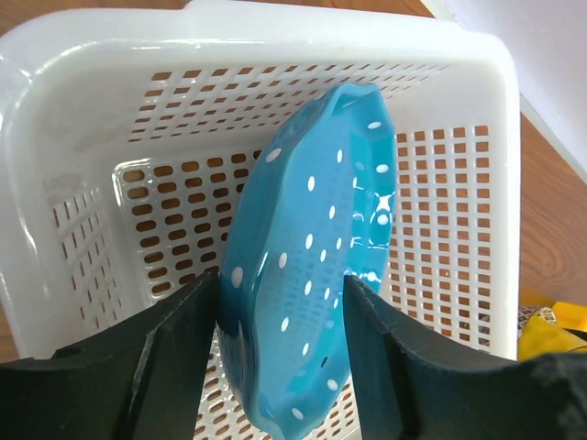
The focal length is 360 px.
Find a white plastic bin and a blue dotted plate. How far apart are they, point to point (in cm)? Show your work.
White plastic bin: pixel (139, 115), depth ≈ 14.2 cm
Blue dotted plate: pixel (313, 222), depth ≈ 15.4 cm
Gap across the image ≈ 8.2 cm
Depth gap = 15.4 - 14.2 = 1.2 cm
Total distance = √(gap across the image² + depth gap²) = √(8.2² + 1.2²) = 8.3 cm
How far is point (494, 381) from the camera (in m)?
0.04
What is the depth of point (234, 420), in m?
0.25
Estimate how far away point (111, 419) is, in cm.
6.2
